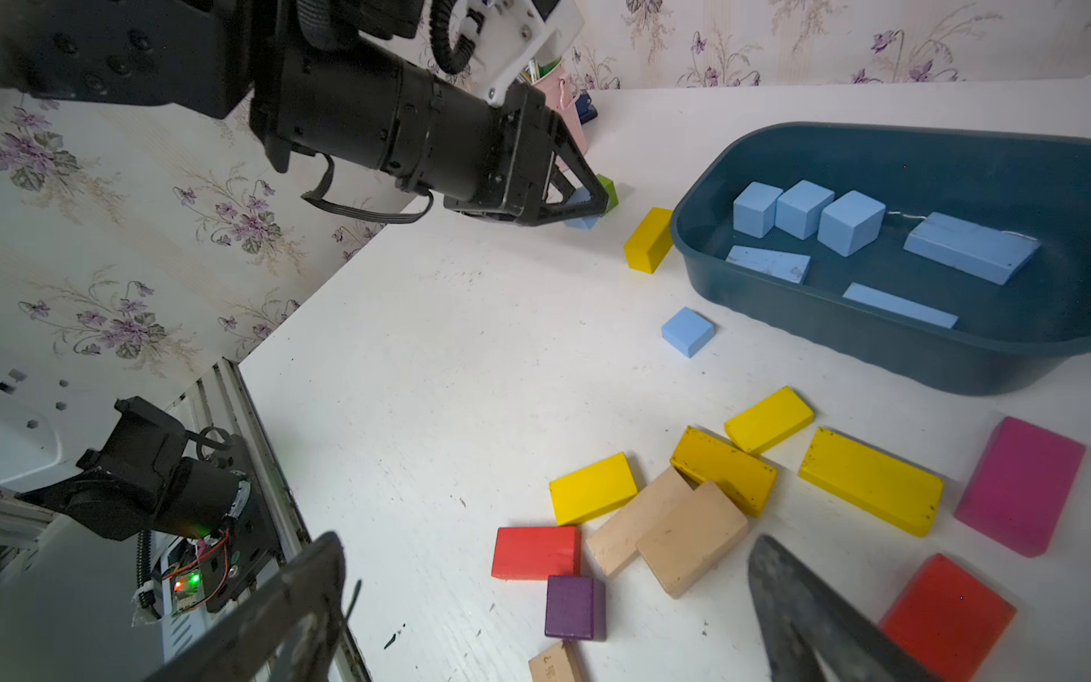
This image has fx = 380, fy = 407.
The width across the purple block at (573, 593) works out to 35 mm.
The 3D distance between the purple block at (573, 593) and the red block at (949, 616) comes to 182 mm.
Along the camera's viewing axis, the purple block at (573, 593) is 229 mm out.
